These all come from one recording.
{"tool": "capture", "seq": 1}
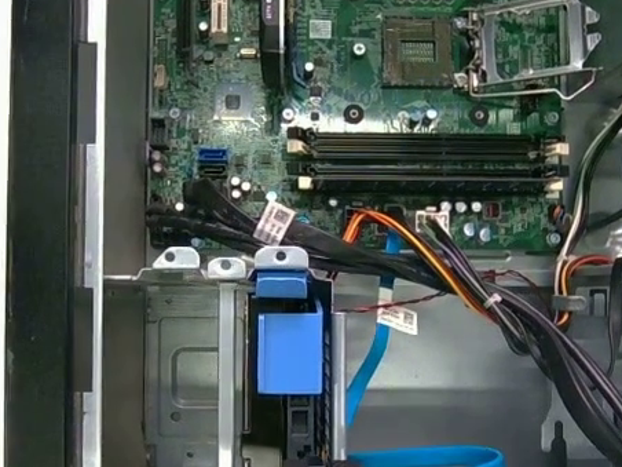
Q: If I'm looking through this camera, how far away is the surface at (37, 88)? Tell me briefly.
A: About 0.164 metres from the camera.
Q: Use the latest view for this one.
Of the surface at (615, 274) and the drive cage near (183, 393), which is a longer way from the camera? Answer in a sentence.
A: The drive cage near (183, 393) is further.
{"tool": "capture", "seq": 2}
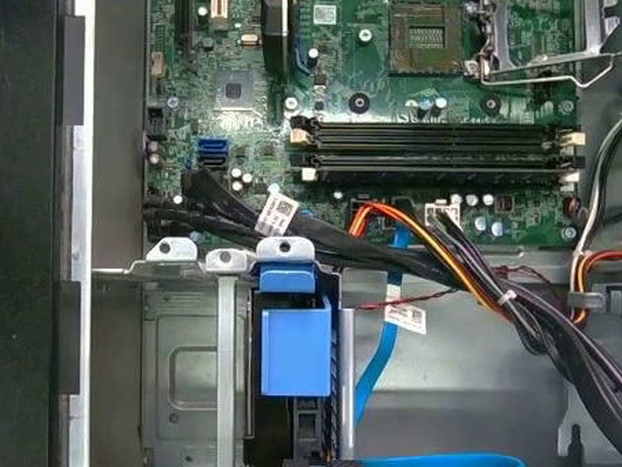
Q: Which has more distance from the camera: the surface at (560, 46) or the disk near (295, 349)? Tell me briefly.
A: the surface at (560, 46)
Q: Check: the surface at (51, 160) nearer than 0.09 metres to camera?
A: No
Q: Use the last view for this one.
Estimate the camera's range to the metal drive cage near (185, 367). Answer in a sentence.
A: That's 0.310 metres.
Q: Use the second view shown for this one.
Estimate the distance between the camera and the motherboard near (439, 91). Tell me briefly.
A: Approximately 0.323 metres.
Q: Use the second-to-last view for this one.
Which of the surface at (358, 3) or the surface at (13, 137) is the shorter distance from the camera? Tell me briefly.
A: Looks like the surface at (13, 137).
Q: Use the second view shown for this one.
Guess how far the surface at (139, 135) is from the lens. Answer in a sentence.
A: I'd say 0.295 metres.
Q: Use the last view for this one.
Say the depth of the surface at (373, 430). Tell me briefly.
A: About 0.318 metres from the camera.
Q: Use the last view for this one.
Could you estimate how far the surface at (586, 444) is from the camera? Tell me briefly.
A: 0.263 metres, roughly.
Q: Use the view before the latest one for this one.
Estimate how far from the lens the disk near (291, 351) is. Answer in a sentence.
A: It's roughly 0.176 metres from the lens.
